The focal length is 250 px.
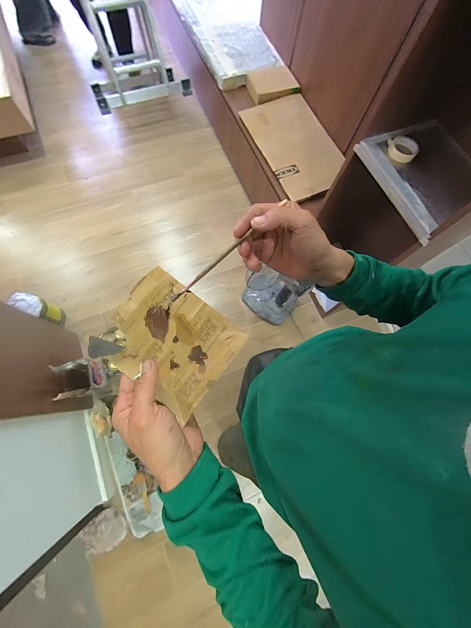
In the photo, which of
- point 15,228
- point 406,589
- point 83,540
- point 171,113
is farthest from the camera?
point 171,113

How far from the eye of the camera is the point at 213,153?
183.6cm

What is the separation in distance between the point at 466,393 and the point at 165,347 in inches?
10.55

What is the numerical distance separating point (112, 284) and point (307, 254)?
146.1 cm

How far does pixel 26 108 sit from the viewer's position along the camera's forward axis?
156.0 cm

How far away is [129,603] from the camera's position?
1050 millimetres

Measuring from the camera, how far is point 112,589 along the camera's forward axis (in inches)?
41.47

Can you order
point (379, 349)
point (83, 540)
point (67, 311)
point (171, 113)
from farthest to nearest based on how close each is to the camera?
point (171, 113), point (67, 311), point (83, 540), point (379, 349)

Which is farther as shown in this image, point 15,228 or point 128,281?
point 15,228

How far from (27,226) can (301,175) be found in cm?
167.7

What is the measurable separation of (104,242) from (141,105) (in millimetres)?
1055

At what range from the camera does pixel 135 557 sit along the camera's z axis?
1116 millimetres

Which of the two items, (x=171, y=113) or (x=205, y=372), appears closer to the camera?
(x=205, y=372)

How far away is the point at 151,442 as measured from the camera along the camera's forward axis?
9.01 inches

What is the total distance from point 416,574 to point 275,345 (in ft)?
4.331

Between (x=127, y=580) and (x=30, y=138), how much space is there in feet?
8.314

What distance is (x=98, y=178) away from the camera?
175.7 cm

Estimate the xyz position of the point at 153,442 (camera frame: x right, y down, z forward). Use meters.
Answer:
(-0.075, 0.118, 0.229)

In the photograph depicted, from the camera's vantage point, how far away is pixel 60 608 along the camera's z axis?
1.061 m

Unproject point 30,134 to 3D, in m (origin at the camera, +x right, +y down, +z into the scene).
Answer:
(-1.322, -1.158, 1.608)

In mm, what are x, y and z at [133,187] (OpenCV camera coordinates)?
(-700, -866, 1708)

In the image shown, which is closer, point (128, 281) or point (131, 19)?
point (128, 281)

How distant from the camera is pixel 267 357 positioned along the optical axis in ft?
1.957
